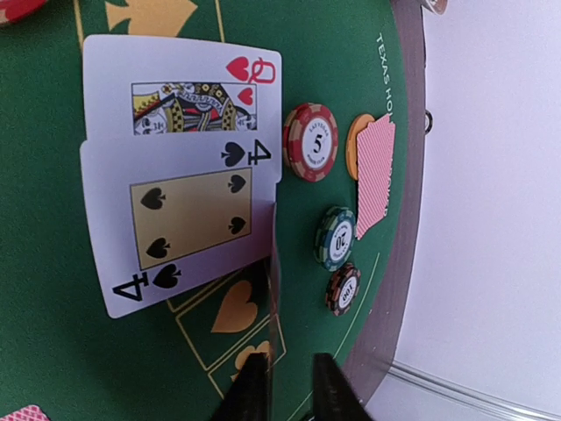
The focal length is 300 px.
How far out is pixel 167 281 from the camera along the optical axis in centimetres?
10.7

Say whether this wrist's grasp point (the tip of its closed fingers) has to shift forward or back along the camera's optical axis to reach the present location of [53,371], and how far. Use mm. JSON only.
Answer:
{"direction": "back", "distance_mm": 20}

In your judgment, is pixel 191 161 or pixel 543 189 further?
pixel 543 189

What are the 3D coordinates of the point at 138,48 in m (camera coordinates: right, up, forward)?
(-0.047, 0.051, 0.078)

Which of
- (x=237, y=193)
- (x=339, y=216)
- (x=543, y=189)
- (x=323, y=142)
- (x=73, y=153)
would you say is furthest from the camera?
(x=543, y=189)

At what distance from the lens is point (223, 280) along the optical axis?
0.429 feet

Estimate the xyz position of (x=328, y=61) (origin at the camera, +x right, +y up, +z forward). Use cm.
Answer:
(2.5, 8.4, 15.6)

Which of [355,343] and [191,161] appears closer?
[191,161]

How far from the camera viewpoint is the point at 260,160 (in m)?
0.133

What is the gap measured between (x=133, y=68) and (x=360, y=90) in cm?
15.5

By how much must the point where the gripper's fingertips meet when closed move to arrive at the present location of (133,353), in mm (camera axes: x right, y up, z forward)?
(-62, -3, 7)

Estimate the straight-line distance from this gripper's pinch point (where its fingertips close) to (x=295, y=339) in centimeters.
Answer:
11.0

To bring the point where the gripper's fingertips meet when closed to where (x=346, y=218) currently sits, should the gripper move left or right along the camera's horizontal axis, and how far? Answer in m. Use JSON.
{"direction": "right", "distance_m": 0.037}

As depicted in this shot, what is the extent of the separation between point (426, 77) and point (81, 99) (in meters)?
0.402

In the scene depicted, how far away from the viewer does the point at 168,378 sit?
11.5cm

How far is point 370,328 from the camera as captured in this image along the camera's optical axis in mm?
340

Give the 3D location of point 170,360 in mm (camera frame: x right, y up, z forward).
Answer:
(-51, -68, 114)

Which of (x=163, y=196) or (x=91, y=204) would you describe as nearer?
(x=91, y=204)

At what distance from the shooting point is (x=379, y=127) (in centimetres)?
21.5

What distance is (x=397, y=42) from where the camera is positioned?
23.0 cm

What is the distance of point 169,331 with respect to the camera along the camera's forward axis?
112 mm

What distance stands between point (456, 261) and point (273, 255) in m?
0.395

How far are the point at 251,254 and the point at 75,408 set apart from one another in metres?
0.108

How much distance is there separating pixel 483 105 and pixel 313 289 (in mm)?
326

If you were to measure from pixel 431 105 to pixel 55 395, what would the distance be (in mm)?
458

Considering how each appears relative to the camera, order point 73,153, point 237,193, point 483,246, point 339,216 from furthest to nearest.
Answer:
point 483,246 → point 339,216 → point 237,193 → point 73,153

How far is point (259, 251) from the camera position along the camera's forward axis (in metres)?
0.145
